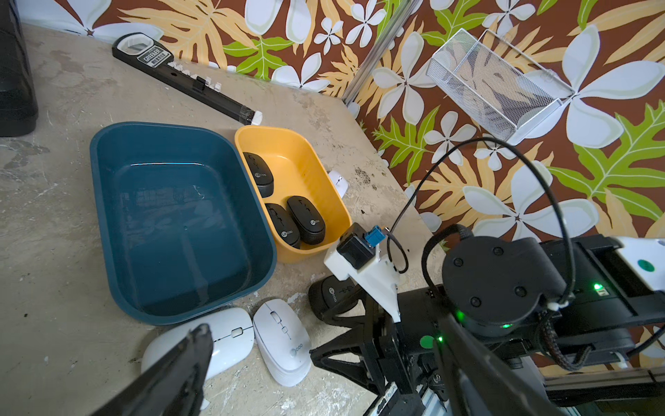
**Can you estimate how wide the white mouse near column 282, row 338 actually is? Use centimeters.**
6.0 centimeters.

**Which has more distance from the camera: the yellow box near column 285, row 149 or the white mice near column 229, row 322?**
The yellow box.

